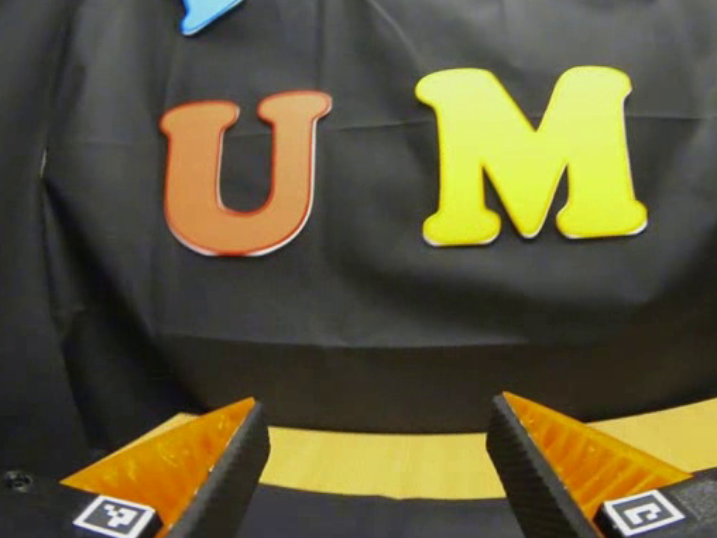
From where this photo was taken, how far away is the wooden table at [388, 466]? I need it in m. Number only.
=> 0.515
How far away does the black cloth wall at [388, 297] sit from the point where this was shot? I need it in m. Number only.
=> 0.585
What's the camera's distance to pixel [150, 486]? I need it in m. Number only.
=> 0.084
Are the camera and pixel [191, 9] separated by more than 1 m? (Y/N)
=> N
